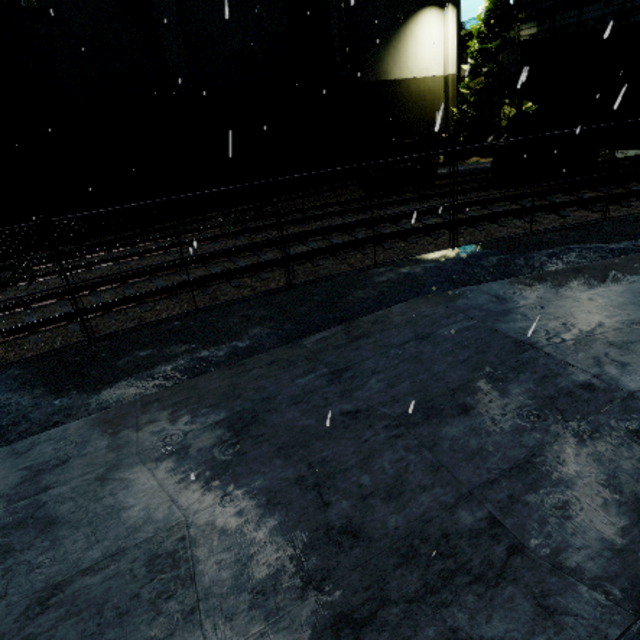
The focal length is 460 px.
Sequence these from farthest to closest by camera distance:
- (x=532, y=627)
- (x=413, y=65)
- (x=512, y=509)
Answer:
(x=413, y=65) > (x=512, y=509) > (x=532, y=627)

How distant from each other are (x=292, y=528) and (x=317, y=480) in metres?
0.54

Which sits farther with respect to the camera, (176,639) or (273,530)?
(273,530)

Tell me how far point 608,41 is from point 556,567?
56.8ft

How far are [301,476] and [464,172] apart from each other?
21481 mm

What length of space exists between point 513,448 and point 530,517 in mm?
796

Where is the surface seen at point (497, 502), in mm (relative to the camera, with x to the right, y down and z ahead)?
(1335, 1380, 3354)

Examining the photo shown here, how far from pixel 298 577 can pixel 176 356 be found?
4852 mm

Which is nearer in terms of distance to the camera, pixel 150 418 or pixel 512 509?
pixel 512 509

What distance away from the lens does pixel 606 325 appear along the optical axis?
19.2ft

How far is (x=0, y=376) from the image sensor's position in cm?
737

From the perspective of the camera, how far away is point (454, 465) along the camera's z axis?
379 cm

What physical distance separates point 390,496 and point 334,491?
46 centimetres

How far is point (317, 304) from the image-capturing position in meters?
8.59

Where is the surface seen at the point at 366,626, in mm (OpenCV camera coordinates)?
(274, 1828, 2582)

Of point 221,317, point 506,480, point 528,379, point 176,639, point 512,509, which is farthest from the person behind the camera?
point 221,317

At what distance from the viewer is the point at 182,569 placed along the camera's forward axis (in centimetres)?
314

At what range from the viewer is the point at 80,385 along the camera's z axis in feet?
21.9

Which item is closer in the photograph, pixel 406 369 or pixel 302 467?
pixel 302 467

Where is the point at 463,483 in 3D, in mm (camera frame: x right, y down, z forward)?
(1143, 1318, 3584)

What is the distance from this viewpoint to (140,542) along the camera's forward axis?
135 inches

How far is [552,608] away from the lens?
254 centimetres

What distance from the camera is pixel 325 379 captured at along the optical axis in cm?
550
